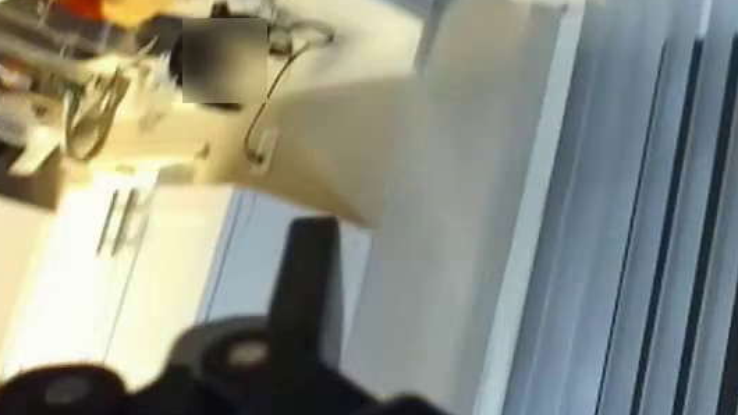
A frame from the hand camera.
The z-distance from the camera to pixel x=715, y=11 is 1.6m.
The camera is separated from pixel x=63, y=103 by 3.4m.
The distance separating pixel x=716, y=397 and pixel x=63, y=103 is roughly 2.6m.
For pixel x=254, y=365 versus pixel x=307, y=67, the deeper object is pixel x=307, y=67.
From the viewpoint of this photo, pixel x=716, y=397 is 1.4m away.
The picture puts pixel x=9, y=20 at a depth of 3.3m.
